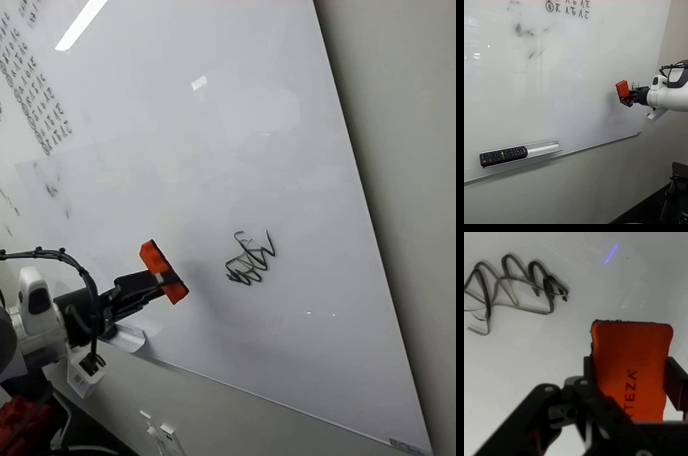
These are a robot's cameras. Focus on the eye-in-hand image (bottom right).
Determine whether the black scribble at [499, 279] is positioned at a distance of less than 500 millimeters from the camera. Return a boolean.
True

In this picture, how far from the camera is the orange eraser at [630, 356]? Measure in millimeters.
About 150 millimeters.

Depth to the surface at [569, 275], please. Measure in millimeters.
About 227 millimeters.

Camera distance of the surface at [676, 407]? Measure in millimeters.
About 137 millimeters.

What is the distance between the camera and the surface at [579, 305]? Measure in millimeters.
About 232 millimeters.

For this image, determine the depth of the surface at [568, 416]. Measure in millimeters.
About 119 millimeters.

